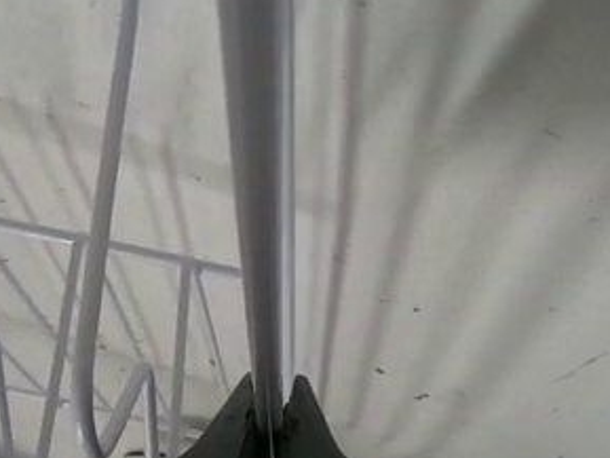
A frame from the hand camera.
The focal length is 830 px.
What is the depth value of the spot at (x=210, y=328)? 31.7cm.
From the camera's point of view, is the spot at (x=167, y=77) more than 8cm away? Yep.
Find the distance between the spot at (x=511, y=197) and the camera. 18.1cm.
